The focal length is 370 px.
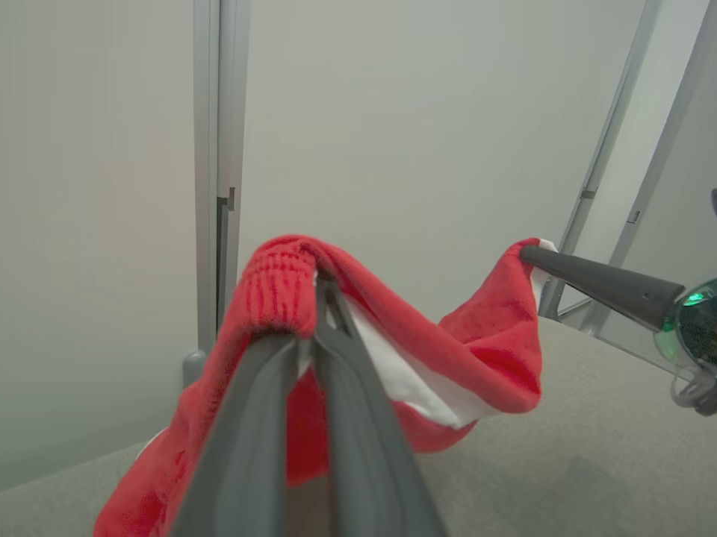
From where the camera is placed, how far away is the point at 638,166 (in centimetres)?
118.4

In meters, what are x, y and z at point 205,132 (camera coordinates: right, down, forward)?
(-0.186, -0.167, 0.424)

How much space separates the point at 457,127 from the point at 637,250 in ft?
3.415

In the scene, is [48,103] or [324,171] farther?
[324,171]

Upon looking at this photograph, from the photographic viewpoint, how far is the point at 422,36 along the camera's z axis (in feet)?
1.824

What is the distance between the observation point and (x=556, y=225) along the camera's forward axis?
1.057 m

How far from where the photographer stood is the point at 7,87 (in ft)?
0.968

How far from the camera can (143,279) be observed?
0.446 metres

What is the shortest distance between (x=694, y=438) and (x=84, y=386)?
28.45 inches

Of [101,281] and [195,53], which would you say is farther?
[101,281]

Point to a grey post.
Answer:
(207, 149)

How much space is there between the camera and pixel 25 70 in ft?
0.978

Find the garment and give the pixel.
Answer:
(492, 349)

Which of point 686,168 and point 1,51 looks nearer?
point 1,51

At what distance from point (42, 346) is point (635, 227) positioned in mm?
1613

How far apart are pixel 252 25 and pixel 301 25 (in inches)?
2.50

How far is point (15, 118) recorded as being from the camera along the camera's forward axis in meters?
0.307

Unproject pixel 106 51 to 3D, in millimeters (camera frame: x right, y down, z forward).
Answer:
(-256, -223, 331)

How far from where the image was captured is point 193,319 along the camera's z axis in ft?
1.693
